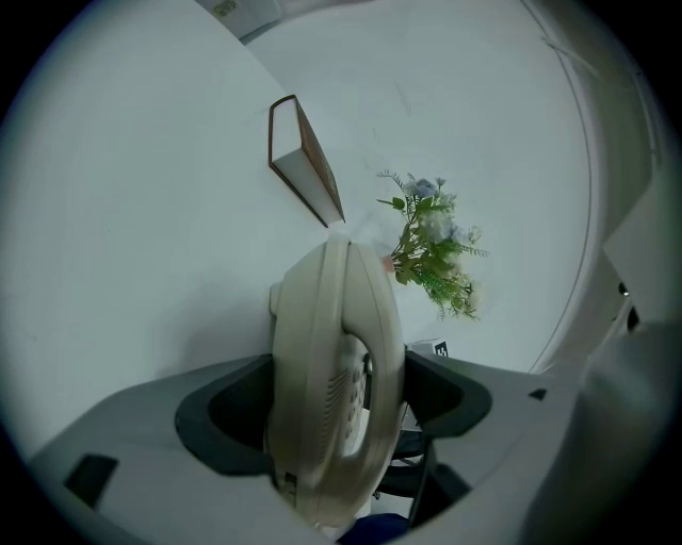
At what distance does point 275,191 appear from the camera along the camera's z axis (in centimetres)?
16.5

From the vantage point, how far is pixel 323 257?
0.086 m

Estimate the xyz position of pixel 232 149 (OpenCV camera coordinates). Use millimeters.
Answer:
(-90, -104, 102)

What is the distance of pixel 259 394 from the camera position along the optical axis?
6.4 cm

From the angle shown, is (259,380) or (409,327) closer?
(259,380)

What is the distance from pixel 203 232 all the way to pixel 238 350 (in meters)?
0.069

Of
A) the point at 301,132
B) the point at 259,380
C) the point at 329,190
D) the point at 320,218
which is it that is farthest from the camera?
the point at 320,218

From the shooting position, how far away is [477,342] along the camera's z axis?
673 mm

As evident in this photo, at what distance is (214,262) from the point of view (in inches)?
3.00

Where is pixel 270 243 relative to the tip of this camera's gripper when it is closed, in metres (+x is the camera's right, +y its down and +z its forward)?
(-0.071, -0.080, 0.028)

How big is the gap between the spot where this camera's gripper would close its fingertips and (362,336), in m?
0.045

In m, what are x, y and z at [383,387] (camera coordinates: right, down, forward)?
(0.020, 0.053, 0.063)

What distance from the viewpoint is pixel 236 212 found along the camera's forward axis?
100mm

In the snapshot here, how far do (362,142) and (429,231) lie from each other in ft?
1.057

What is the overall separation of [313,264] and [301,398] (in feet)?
0.230

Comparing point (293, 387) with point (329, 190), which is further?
point (329, 190)

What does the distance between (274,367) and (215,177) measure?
4.98 inches

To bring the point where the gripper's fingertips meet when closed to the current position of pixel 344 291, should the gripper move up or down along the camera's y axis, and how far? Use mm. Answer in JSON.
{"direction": "up", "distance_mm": 44}

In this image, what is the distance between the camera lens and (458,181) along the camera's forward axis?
391 mm

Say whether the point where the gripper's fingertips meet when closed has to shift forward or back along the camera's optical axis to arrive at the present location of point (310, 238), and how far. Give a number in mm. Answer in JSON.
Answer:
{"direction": "forward", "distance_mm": 137}

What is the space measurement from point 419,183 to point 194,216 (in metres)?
0.314

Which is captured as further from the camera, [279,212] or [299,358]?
[279,212]

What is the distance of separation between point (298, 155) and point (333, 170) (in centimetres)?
30.0

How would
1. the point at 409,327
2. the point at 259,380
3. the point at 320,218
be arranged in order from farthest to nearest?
the point at 409,327, the point at 320,218, the point at 259,380

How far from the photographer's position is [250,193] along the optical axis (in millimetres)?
121

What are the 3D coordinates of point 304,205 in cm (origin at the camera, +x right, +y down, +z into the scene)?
(-5.8, -10.9, 24.9)

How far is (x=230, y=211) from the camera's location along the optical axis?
0.312ft
